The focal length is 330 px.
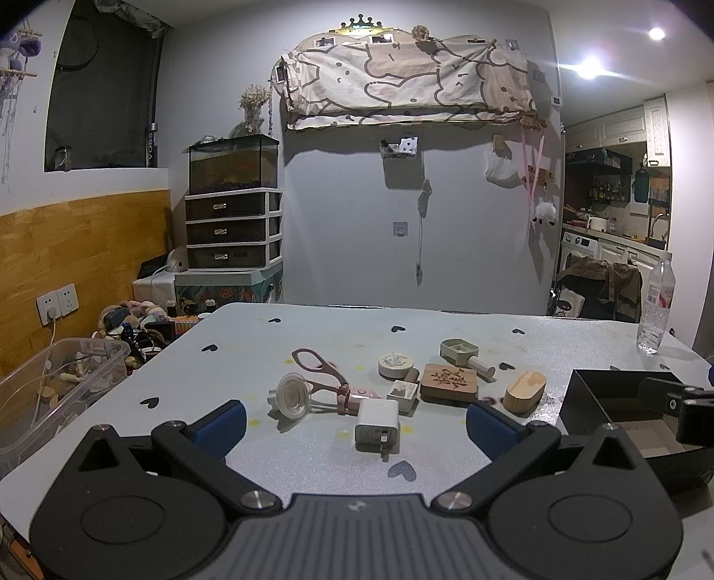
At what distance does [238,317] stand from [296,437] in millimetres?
416

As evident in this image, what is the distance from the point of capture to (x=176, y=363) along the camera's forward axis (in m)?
0.49

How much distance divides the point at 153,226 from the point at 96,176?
381 millimetres

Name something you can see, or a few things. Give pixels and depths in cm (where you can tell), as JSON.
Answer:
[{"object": "fish tank", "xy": [234, 168], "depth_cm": 103.2}, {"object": "carved wooden block", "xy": [450, 382], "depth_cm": 42.8}, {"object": "oval wooden box", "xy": [525, 391], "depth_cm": 39.0}, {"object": "clear plastic disc", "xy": [291, 394]}, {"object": "tape roll", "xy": [395, 365], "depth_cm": 47.9}, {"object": "clear plastic bin", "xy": [53, 388]}]

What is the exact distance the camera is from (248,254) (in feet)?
3.64

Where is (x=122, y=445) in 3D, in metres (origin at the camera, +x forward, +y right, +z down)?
(0.070, -0.063, 0.033)

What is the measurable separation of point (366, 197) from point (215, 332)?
839mm

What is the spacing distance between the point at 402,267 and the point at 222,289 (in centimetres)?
68.4

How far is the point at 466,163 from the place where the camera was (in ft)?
3.64

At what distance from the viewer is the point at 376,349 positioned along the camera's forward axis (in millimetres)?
563

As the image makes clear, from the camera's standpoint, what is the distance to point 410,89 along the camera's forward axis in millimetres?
995

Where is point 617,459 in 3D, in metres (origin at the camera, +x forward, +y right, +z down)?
(0.067, 0.074, 0.038)

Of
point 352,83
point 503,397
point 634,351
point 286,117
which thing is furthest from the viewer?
point 286,117

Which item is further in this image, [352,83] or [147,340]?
[352,83]

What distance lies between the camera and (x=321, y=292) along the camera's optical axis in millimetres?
1362

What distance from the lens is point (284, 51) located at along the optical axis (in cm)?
99.6

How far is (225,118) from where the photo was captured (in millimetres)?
1121

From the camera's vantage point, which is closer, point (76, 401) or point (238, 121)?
point (76, 401)
